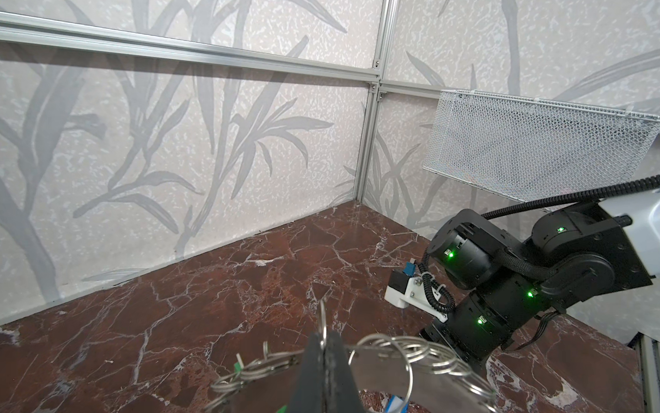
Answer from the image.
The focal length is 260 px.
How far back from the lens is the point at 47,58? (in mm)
352 mm
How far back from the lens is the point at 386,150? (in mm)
867 mm
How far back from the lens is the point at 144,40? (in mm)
390 mm
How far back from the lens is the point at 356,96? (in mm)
805 mm
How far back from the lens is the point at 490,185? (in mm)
632 mm
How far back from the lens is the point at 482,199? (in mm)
695 mm
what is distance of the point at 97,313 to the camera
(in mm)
425 mm
